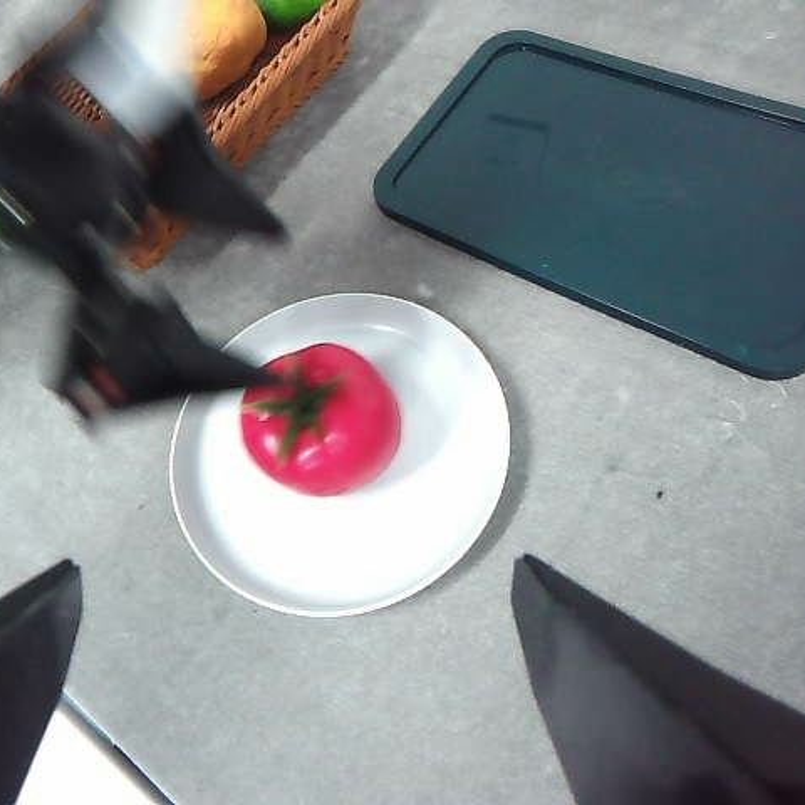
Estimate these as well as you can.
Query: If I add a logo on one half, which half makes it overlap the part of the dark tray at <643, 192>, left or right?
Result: right
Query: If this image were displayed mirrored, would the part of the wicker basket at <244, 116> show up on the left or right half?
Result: right
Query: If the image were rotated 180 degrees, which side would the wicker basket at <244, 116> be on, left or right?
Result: right
